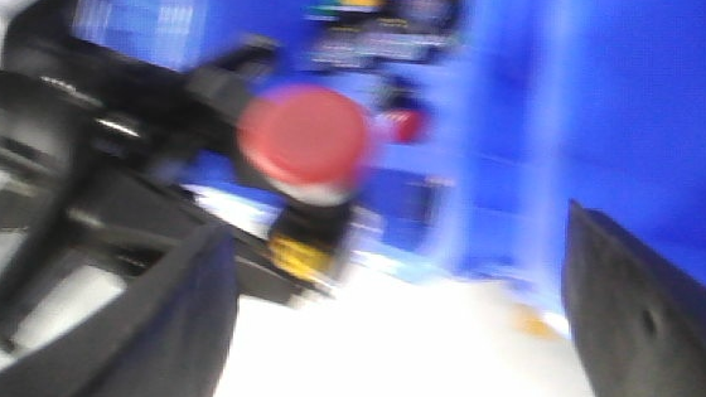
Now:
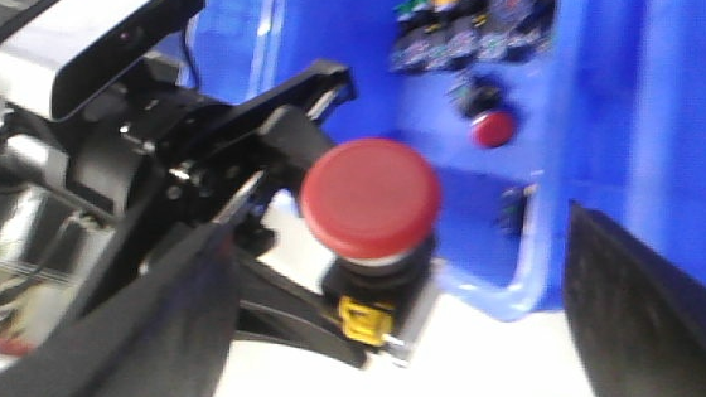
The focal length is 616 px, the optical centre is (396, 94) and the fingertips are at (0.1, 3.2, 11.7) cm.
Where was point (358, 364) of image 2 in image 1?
[284, 302]
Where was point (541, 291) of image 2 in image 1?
[448, 253]
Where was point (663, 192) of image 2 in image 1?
[564, 156]
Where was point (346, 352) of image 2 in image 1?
[275, 290]
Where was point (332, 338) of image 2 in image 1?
[263, 273]
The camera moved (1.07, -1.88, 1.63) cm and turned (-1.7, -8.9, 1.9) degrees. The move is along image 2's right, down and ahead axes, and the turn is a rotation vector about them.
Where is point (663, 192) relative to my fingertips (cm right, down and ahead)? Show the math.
Same point in image 1: (564, 156)
Lens distortion: small
Without the rotation = (564, 156) rotated by (1.7, 8.9, -1.9) degrees = (673, 133)
Parallax in y = 133 - 192 = -59 px
Pixels from centre = 133 - 94 = 39 px
Depth = (focal length * move down - pixels from centre * move ahead) / parallax = (616 * (-1.88) - 39 * 1.63) / (-59) = (-1158.08 - 63.57) / (-59) = -1221.65 / (-59) = 20.7 cm
Right of the camera = (x - centre x) * depth / focal length = (663 - 396) * 20.7 / 616 = 9.0 cm
Down from the camera = (y - centre y) * depth / focal length = (192 - 94) * 20.7 / 616 = 3.3 cm
Offset = (right, down, depth) - fingertips = (9.0, 3.3, 20.7) - (0.1, 3.2, 11.7) = (8.9, 0.1, 9.0) cm
Would closing now pinch that exact spot? no
